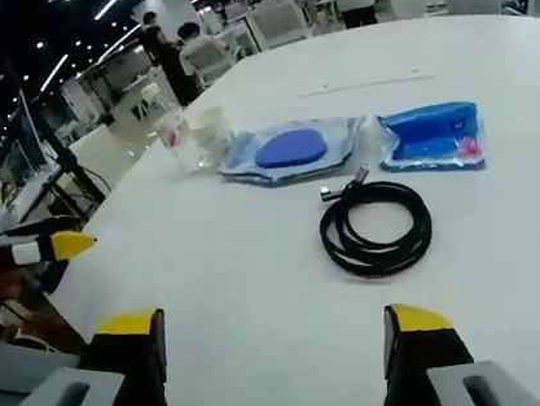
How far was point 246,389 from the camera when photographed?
18.4 centimetres

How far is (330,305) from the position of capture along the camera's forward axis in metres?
0.213

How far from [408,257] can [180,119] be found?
0.407 meters

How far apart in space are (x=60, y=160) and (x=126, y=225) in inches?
19.24

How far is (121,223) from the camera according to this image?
1.554ft

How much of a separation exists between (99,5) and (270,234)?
18.294ft

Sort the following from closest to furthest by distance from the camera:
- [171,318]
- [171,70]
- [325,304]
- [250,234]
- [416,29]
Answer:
[325,304] < [171,318] < [250,234] < [416,29] < [171,70]

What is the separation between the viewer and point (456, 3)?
1.193 metres

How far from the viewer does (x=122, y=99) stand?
4.687 metres

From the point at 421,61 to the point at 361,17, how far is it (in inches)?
91.12

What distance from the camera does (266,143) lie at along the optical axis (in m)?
0.423

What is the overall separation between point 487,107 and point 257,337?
42.1 cm

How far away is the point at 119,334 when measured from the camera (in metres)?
0.082

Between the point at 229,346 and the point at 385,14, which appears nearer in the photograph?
the point at 229,346

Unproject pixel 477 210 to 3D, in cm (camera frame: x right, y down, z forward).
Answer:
(19.5, 0.9, 20.4)

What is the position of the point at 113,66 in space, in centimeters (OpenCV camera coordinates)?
(-322.9, -276.3, 443.9)

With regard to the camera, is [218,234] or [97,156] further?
[97,156]

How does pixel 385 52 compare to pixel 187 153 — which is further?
pixel 385 52

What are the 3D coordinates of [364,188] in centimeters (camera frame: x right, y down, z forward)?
(9.8, -1.4, 27.2)

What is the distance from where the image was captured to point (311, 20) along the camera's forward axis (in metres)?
2.146

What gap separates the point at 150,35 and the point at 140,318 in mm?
3797

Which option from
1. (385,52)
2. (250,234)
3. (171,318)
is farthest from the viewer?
(385,52)

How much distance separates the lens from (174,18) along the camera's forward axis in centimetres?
425.2
